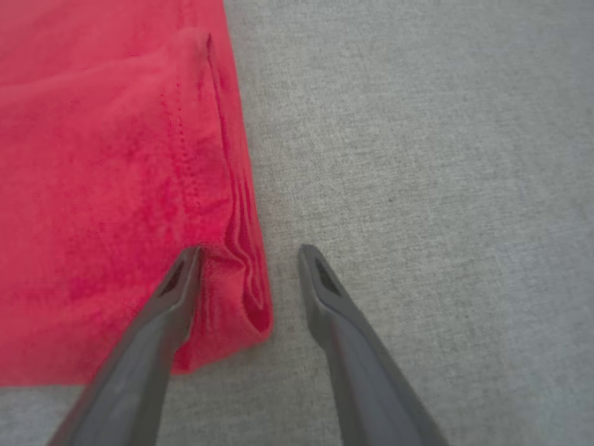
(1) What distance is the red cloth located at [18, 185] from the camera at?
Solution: 9.6 cm
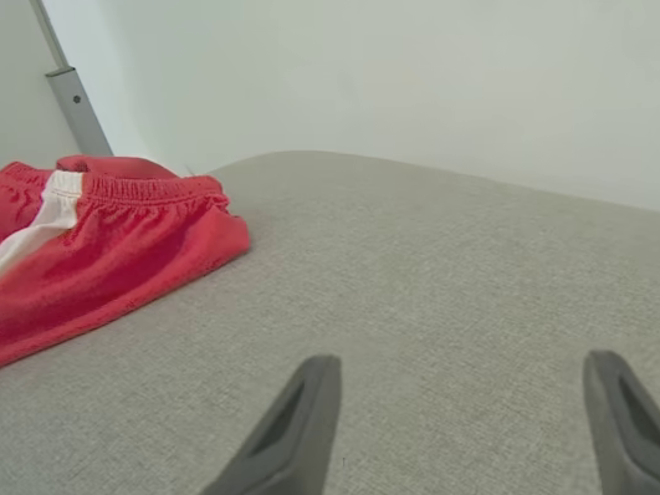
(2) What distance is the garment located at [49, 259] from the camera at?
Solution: 38.5 cm
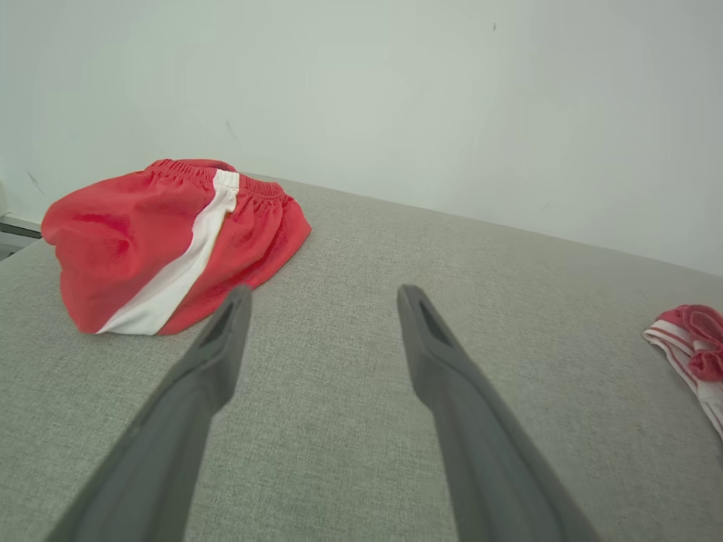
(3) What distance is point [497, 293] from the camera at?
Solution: 34.2 cm
